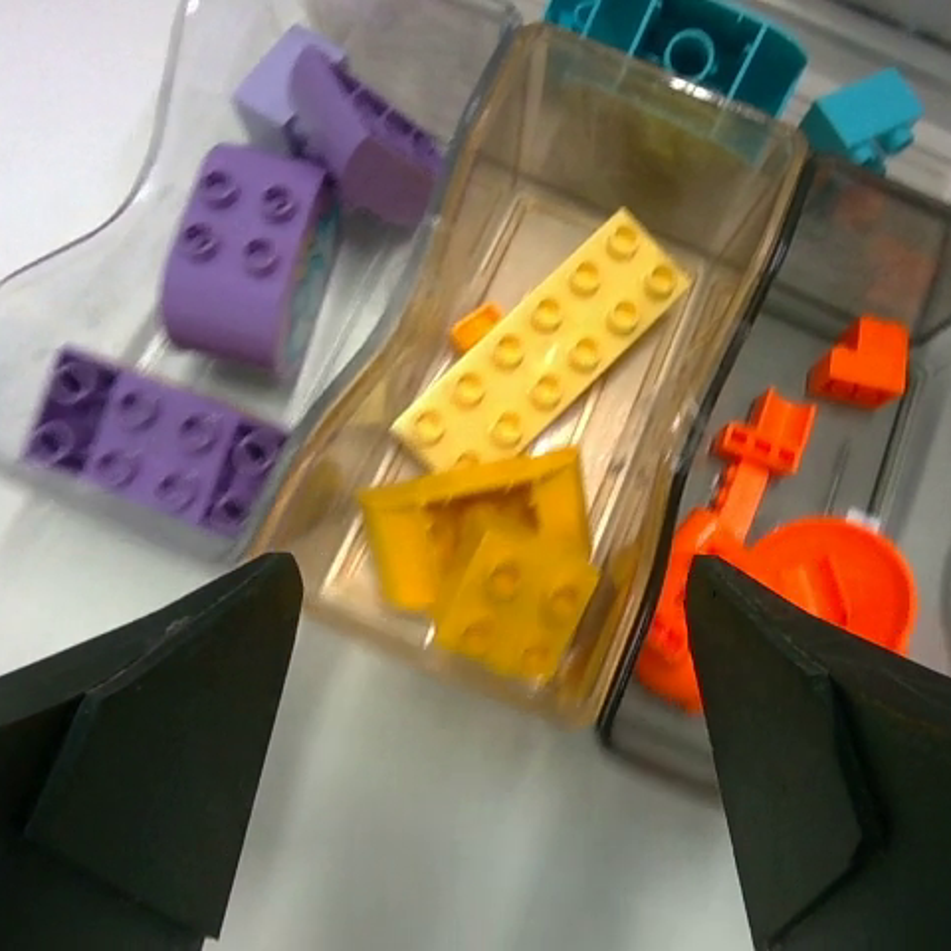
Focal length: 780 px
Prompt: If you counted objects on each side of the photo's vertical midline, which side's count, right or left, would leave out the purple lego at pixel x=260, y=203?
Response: right

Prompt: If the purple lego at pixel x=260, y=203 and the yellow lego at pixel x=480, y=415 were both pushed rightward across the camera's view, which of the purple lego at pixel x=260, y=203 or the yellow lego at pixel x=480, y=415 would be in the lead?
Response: the yellow lego

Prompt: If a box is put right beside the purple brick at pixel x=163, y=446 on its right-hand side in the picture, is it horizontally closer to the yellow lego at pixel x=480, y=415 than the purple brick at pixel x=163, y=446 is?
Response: yes

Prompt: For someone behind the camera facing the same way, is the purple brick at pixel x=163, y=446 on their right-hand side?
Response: no

